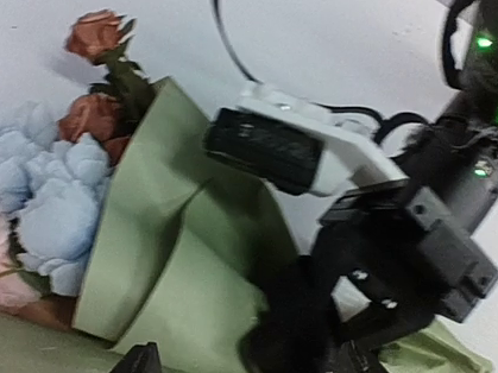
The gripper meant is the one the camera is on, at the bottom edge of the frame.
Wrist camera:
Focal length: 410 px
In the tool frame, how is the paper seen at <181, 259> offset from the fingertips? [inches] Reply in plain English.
The gripper should go 1.3 inches left, 1.2 inches down and 3.1 inches forward.
